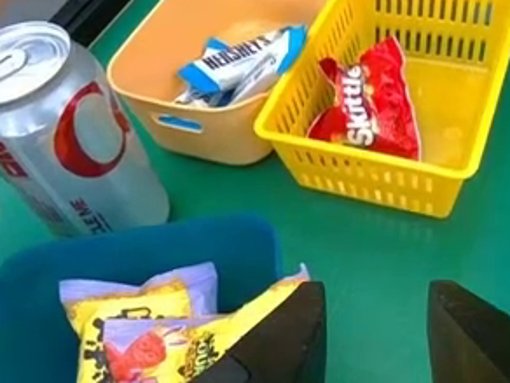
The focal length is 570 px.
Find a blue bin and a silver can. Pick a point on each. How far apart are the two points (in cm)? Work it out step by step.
Blue bin: pixel (25, 362), depth ≈ 24.5 cm
Silver can: pixel (44, 123), depth ≈ 23.5 cm
Offset across the image ≈ 10.3 cm
Depth offset = 24.5 − 23.5 = 1.0 cm
Distance = √(offset across the image² + depth offset²) = √(10.3² + 1.0²) = 10.3 cm
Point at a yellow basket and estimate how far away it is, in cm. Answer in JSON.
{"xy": [451, 18], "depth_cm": 35.7}
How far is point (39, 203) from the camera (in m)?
0.270
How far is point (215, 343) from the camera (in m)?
0.233
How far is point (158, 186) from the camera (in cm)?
31.7
